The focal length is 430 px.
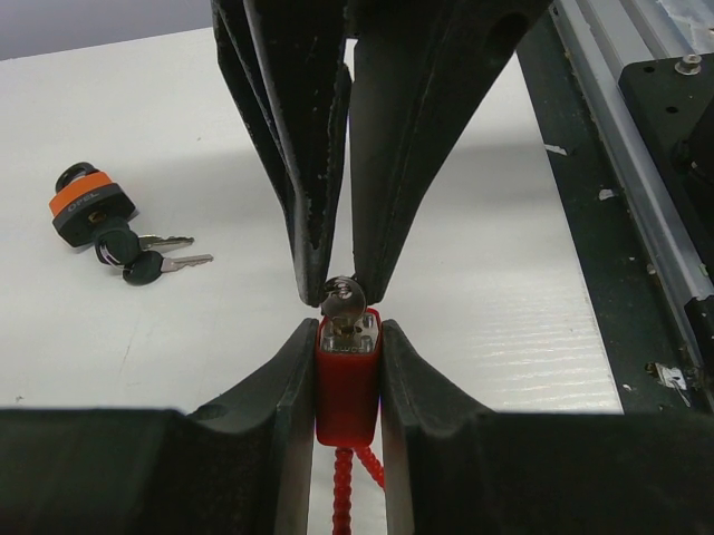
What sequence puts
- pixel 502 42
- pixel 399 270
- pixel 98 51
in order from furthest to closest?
pixel 98 51, pixel 399 270, pixel 502 42

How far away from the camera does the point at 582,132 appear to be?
0.290 metres

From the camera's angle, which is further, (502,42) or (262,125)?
(262,125)

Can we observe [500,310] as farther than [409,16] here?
Yes

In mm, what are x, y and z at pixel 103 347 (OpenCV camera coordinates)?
(-141, 41, 237)

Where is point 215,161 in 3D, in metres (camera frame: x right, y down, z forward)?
(-0.103, -0.080, 0.309)

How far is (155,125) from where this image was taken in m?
0.347

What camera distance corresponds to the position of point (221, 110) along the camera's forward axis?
1.123 ft

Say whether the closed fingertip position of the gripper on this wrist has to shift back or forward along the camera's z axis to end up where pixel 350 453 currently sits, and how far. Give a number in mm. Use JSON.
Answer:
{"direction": "back", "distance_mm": 20}

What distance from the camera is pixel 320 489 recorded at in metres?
0.180

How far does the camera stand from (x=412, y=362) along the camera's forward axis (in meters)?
0.103

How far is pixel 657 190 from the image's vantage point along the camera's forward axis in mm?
233

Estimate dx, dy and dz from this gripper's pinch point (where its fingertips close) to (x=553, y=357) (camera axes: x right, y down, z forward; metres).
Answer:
(0.091, 0.019, 0.046)

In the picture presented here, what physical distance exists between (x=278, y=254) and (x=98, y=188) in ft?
0.428

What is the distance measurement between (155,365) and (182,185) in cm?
13.3

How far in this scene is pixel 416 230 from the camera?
0.246 metres

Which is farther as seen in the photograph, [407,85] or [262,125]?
[262,125]

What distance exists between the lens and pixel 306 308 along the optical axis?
230 mm

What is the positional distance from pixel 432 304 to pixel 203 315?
0.124m

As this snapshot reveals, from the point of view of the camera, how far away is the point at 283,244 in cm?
25.6

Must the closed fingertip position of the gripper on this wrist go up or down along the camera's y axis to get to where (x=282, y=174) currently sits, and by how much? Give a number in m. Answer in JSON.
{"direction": "up", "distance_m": 0.047}

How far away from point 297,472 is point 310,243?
0.170ft

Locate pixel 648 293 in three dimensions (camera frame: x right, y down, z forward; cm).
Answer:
(14.9, 1.1, 22.1)

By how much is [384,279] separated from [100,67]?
440mm

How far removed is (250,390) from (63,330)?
221 millimetres

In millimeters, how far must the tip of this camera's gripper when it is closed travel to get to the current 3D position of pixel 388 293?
80

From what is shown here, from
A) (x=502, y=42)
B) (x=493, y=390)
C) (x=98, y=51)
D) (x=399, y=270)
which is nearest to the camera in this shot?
(x=502, y=42)
